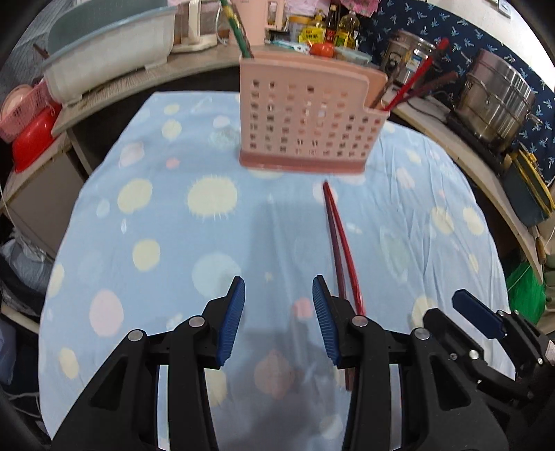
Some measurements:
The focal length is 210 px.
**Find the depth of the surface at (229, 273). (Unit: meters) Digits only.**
0.195

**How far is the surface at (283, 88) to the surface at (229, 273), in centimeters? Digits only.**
19.3

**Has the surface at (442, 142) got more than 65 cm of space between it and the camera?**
no

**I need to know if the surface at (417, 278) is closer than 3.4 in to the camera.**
no

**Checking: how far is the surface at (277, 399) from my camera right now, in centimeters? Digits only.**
13.4

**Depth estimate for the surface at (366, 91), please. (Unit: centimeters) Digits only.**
18.4

